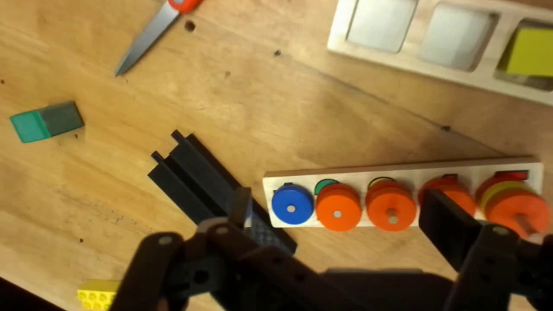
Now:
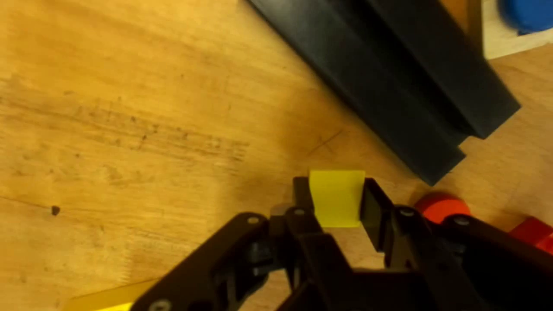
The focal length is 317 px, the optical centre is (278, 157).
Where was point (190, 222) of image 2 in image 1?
hidden
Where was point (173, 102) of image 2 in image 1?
[129, 208]
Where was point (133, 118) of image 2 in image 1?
[112, 211]
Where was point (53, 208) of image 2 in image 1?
[80, 239]
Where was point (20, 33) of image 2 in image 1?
[67, 169]
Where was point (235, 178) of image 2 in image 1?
hidden
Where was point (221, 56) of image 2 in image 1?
[149, 193]
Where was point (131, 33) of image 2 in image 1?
[110, 177]
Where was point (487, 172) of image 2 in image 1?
hidden
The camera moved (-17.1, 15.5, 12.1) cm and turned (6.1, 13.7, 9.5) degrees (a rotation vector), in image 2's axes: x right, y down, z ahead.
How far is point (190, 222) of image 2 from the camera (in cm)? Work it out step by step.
In image 1: hidden, so can't triangulate
Estimated depth ≈ 19.8 cm
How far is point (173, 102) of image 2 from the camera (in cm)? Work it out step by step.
In image 1: (129, 208)
Lens distortion: small
Without the rotation = (129, 208) rotated by (-6.1, -13.7, -9.5) degrees = (33, 291)
Disparity in y = 291 - 102 = 189 px
Pixels from centre = 291 - 157 = 134 px
Depth = (focal length × move down - pixels from centre × move ahead) / disparity = (317 × 15.5 - 134 × 12.1) / 189 = (4913.5 - 1621.4) / 189 = 3292.1 / 189 = 17.4 cm
